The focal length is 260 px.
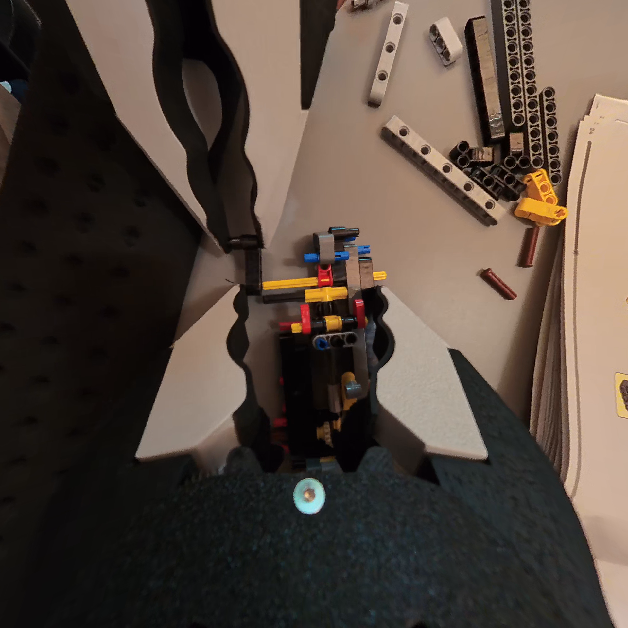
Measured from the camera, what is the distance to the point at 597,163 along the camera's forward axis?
0.511 feet

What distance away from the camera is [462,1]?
15.6 cm

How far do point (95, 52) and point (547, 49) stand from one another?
0.233 m

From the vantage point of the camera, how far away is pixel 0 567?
0.138m

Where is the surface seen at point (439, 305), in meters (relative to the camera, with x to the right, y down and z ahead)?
(0.076, -0.005, 0.160)

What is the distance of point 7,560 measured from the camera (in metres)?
0.138

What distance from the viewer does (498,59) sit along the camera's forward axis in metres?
0.155

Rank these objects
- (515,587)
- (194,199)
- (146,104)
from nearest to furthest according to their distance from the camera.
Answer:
(515,587)
(146,104)
(194,199)

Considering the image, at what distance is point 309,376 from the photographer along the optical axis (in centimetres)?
14.9

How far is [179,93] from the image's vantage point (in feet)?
0.327

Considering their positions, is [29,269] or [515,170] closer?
[29,269]

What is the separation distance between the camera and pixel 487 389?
0.075 metres

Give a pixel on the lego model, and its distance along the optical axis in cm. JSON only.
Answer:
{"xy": [326, 340], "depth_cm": 13.1}

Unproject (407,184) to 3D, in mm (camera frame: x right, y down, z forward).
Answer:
(56, -77, 158)

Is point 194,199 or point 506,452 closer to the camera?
point 506,452

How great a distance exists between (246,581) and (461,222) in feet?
0.597

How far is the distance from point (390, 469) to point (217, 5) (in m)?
0.130

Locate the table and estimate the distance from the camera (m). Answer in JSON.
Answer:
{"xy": [391, 244], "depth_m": 0.159}

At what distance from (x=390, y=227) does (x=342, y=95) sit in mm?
83
